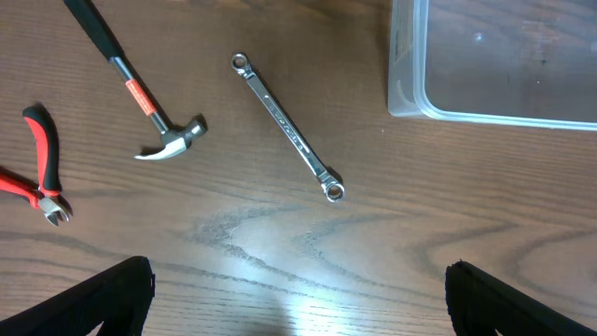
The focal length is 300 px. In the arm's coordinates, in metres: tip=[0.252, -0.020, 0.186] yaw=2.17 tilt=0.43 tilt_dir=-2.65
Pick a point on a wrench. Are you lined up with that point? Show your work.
Wrench: pixel (332, 187)
Going straight down, the gripper lands at: (288, 196)
Offset right in the picture ≈ 0.042 m
Offset up in the picture ≈ 0.010 m
Picture right, in the arm's axes = (cos(yaw), sin(yaw)) = (cos(2.17), sin(2.17)) = (-0.564, 0.826)
Picture up, in the arm's axes = (-sin(yaw), cos(yaw)) = (-0.826, -0.564)
Move = offset right × picture right + offset up × picture up = 0.042 × (-0.564, 0.826) + 0.010 × (-0.826, -0.564) = (-0.032, 0.029) m
Target = tip + move = (0.252, -0.020) + (-0.032, 0.029) = (0.220, 0.009) m
Length of the move = √((-0.032)² + 0.029²) = 0.043 m
Lined up (within 0.02 m)? 0.043 ≥ 0.02, so no
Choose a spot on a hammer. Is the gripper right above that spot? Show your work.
Hammer: pixel (177, 139)
Going straight down, the gripper lands at: (288, 196)
Offset right in the picture ≈ -0.101 m
Offset up in the picture ≈ 0.052 m
Picture right, in the arm's axes = (cos(yaw), sin(yaw)) = (cos(2.17), sin(2.17)) = (-0.564, 0.826)
Picture up, in the arm's axes = (-sin(yaw), cos(yaw)) = (-0.826, -0.564)
Move = offset right × picture right + offset up × picture up = -0.101 × (-0.564, 0.826) + 0.052 × (-0.826, -0.564) = (0.014, -0.113) m
Target = tip + move = (0.252, -0.020) + (0.014, -0.113) = (0.266, -0.133) m
Length of the move = √(0.014² + (-0.113)²) = 0.114 m
Lined up (within 0.02 m)? 0.114 ≥ 0.02, so no
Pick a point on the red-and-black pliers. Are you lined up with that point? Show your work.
Red-and-black pliers: pixel (44, 196)
Going straight down, the gripper lands at: (288, 196)
Offset right in the picture ≈ -0.228 m
Offset up in the picture ≈ -0.002 m
Picture right, in the arm's axes = (cos(yaw), sin(yaw)) = (cos(2.17), sin(2.17)) = (-0.564, 0.826)
Picture up, in the arm's axes = (-sin(yaw), cos(yaw)) = (-0.826, -0.564)
Move = offset right × picture right + offset up × picture up = -0.228 × (-0.564, 0.826) + (-0.002) × (-0.826, -0.564) = (0.130, -0.187) m
Target = tip + move = (0.252, -0.020) + (0.130, -0.187) = (0.382, -0.207) m
Length of the move = √(0.130² + (-0.187)²) = 0.228 m
Lined up (within 0.02 m)? 0.228 ≥ 0.02, so no
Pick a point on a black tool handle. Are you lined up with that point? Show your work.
Black tool handle: pixel (35, 115)
Going straight down, the gripper lands at: (288, 196)
Offset right in the picture ≈ -0.232 m
Offset up in the picture ≈ 0.073 m
Picture right, in the arm's axes = (cos(yaw), sin(yaw)) = (cos(2.17), sin(2.17)) = (-0.564, 0.826)
Picture up, in the arm's axes = (-sin(yaw), cos(yaw)) = (-0.826, -0.564)
Move = offset right × picture right + offset up × picture up = -0.232 × (-0.564, 0.826) + 0.073 × (-0.826, -0.564) = (0.071, -0.233) m
Target = tip + move = (0.252, -0.020) + (0.071, -0.233) = (0.323, -0.253) m
Length of the move = √(0.071² + (-0.233)²) = 0.244 m
Lined up (within 0.02 m)? 0.244 ≥ 0.02, so no
